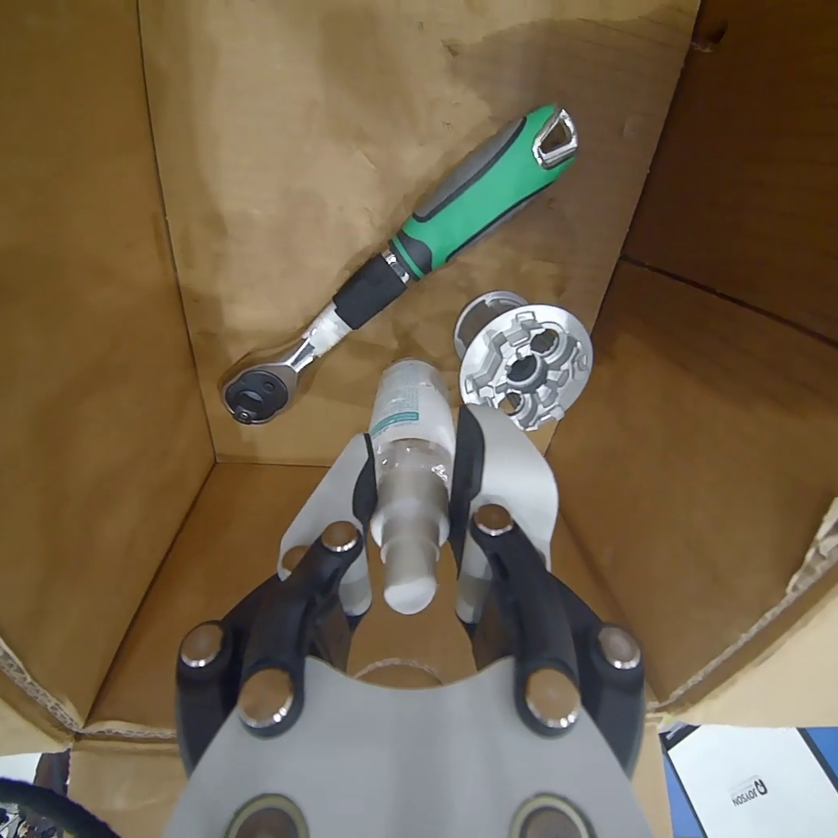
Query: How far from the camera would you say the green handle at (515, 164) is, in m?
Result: It's roughly 0.147 m from the lens.
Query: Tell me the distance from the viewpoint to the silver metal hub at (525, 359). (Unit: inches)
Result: The camera is 6.5 in from the silver metal hub at (525, 359).
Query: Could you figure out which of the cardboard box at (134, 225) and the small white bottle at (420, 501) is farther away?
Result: The more distant is the cardboard box.
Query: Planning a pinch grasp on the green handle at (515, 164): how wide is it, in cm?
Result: Looks like 3.0 cm.
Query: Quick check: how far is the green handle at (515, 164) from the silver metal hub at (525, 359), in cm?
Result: Estimated: 7.8 cm.
